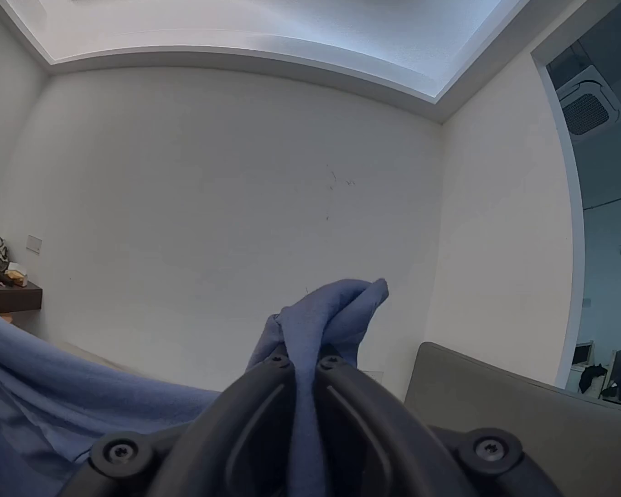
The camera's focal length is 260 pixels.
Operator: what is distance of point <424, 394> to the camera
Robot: 3.5 ft
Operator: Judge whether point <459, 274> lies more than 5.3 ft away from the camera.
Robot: no
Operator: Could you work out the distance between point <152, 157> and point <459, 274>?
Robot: 5.7 ft
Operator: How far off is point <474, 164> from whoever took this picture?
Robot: 3.7 ft
